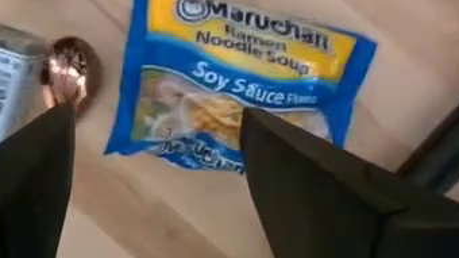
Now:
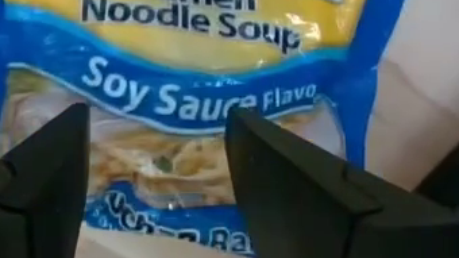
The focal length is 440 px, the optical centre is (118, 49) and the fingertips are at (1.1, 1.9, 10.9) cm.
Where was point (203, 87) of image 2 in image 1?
[257, 83]
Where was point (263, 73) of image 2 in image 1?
[289, 82]
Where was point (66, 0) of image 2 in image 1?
[187, 32]
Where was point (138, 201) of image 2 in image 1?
[215, 143]
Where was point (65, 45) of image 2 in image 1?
[185, 54]
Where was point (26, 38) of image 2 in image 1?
[163, 46]
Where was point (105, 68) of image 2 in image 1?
[206, 67]
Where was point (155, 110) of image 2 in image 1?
[232, 90]
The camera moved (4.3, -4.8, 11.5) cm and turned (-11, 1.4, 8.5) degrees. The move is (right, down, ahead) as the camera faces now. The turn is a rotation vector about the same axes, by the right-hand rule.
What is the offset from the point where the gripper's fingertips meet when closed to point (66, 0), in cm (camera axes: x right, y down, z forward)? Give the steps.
Match in image 1: (187, 32)
Lens distortion: small
Corrected for the turn = (187, 32) rotated by (11, -1.4, -8.5) degrees = (168, -63)
Disparity in x = 168 − 66 = 102 px
Pixels from centre = 168 − 118 = 50 px
Depth = (focal length × move right − pixels from centre × move ahead) ÷ disparity = (440 × 4.3 − 50 × 11.5) ÷ 102 = (1892 − 575) ÷ 102 = 1317 ÷ 102 = 12.9 cm
Right of the camera = (x − centre x) × depth ÷ focal length = (66 − 118) × 12.9 ÷ 440 = -1.5 cm
Down from the camera = (y − centre y) × depth ÷ focal length = (0 − 49) × 12.9 ÷ 440 = -1.4 cm
Offset = (right, down, depth) − fingertips = (-1.5, -1.4, 12.9) − (1.1, 1.9, 10.9) = (-2.6, -3.3, 2.0) cm
If I closed now, would that point be between the fingertips? no
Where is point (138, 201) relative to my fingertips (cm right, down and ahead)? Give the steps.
Match in image 1: (215, 143)
Lens distortion: small
Corrected for the turn = (215, 143) rotated by (11, -1.4, -8.5) degrees = (208, 43)
Disparity in y = 43 − 201 = -158 px
Pixels from centre = 43 − 49 = -6 px
Depth = (focal length × move down − pixels from centre × move ahead) ÷ disparity = (440 × (-4.8) − (-6) × 11.5) ÷ (-158) = (-2112 − (-69)) ÷ (-158) = -2043 ÷ (-158) = 12.9 cm
Right of the camera = (x − centre x) × depth ÷ focal length = (138 − 118) × 12.9 ÷ 440 = 0.6 cm
Down from the camera = (y − centre y) × depth ÷ focal length = (201 − 49) × 12.9 ÷ 440 = 4.5 cm
Offset = (right, down, depth) − fingertips = (0.6, 4.5, 12.9) − (1.1, 1.9, 10.9) = (-0.5, 2.6, 2.0) cm
If I closed now, would that point be between the fingertips? no
